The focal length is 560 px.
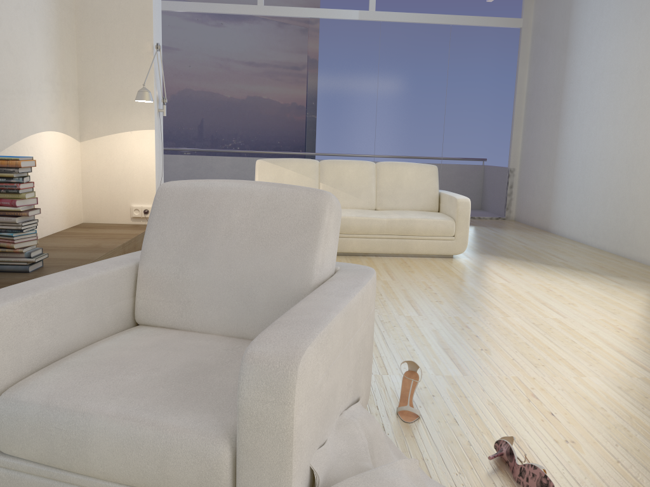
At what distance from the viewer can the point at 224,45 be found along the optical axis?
511 inches

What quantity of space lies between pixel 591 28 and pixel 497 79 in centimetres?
183

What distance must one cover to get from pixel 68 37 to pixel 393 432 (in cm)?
474

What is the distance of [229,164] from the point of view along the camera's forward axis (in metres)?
9.16

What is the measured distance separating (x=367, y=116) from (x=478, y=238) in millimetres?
2613

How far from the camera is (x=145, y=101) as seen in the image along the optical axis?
487 centimetres

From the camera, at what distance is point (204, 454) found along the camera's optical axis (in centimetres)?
119

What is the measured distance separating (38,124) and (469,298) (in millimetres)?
3605

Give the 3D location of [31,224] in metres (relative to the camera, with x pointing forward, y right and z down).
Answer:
(3.48, -1.82, -0.12)

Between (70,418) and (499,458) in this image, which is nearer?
(70,418)

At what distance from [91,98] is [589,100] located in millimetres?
5292

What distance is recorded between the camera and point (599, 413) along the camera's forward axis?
2.17 meters

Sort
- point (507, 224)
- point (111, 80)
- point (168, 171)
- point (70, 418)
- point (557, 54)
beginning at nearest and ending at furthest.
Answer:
point (70, 418)
point (111, 80)
point (557, 54)
point (507, 224)
point (168, 171)

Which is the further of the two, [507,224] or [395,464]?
[507,224]

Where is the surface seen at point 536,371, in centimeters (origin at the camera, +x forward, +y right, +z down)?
(257, 97, 59)

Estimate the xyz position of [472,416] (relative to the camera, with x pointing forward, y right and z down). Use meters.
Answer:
(2.11, 0.55, 0.65)

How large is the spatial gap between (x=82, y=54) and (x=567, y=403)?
16.5 ft

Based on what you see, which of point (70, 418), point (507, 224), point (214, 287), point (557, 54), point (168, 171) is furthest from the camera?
point (168, 171)

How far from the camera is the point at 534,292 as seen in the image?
404cm

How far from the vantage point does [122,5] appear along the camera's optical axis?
5219mm

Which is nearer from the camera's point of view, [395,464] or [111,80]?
[395,464]

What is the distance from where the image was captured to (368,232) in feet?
16.8

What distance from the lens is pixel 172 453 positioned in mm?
1203
